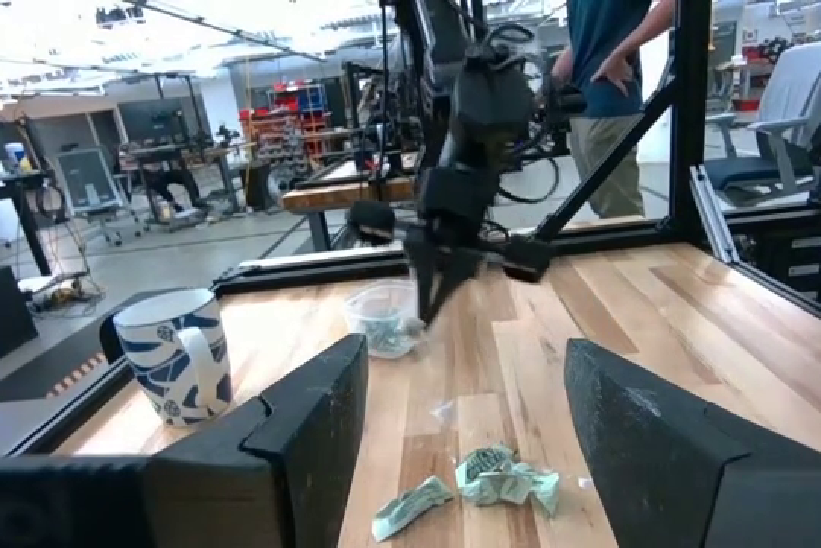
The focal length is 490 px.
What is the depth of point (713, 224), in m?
0.66
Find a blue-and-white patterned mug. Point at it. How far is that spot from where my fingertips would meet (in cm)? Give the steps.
Where the fingertips would meet: at (475, 365), depth ~ 11.0 cm
Blue-and-white patterned mug: at (171, 326), depth ~ 40.3 cm
Forward = object depth - fingertip depth = 40.3 - 11.0 = 29.3 cm
Right of the fingertips ~ -22.3 cm
Down from the fingertips ~ 2.0 cm
Distance = sqrt(forward**2 + right**2 + down**2) = sqrt(29.3**2 + (-22.3)**2 + 2.0**2) = 36.9 cm
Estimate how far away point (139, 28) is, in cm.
422.6
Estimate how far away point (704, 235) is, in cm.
71.2
